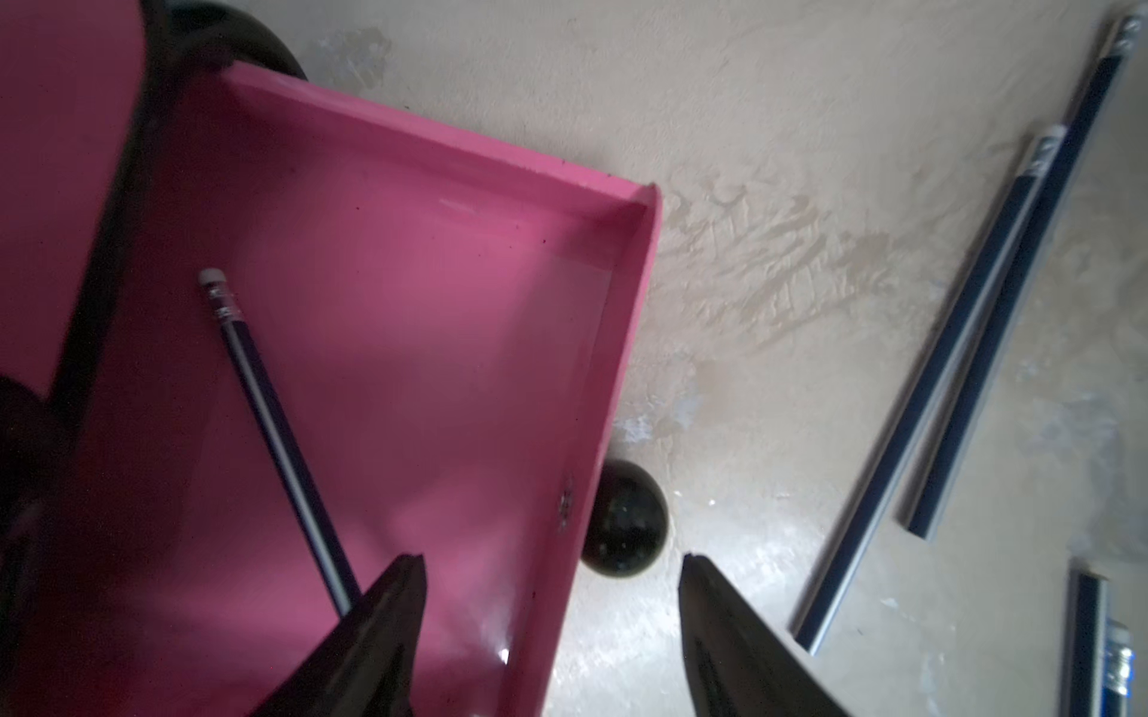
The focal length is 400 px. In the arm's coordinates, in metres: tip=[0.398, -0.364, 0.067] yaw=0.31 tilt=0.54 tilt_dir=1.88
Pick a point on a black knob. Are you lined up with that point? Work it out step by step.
Black knob: pixel (625, 522)
Going straight down, the gripper lands at: (561, 560)
Offset right in the image: about 0.019 m
Offset up in the image: about 0.006 m
Image right, in the arm's axes = (cos(yaw), sin(yaw)) = (cos(0.31), sin(0.31)) = (0.952, 0.305)
Image up, in the arm's axes = (-sin(yaw), cos(yaw)) = (-0.305, 0.952)
Move = offset right * image right + offset up * image up = 0.019 * (0.952, 0.305) + 0.006 * (-0.305, 0.952) = (0.016, 0.012) m
Target = tip + move = (0.398, -0.364) + (0.016, 0.012) = (0.414, -0.352) m
Length of the move = sqrt(0.016^2 + 0.012^2) = 0.02000 m
Lined up (within 0.02 m)? 0.02000 >= 0.02, so no
